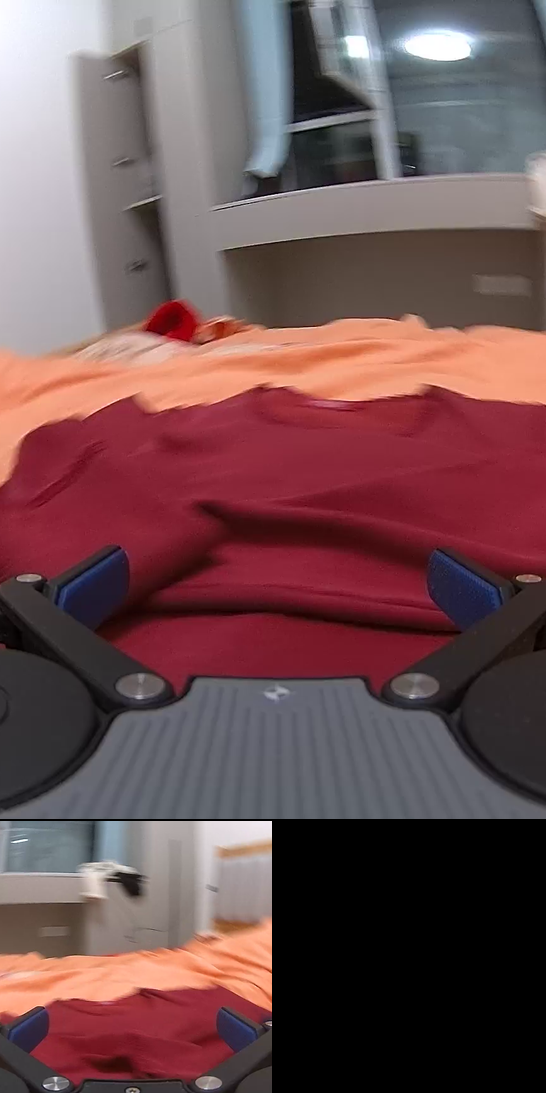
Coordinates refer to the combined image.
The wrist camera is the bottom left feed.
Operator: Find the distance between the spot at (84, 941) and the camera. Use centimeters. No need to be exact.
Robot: Roughly 203 cm.
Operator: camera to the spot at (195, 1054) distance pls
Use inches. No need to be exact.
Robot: Roughly 12 in.
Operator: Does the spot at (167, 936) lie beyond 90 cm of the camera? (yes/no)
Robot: Yes.
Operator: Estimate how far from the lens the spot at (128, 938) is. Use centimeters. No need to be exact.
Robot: Roughly 206 cm.
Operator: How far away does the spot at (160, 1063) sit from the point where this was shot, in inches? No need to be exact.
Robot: Roughly 11 in.
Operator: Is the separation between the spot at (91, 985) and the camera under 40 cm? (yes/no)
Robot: No.
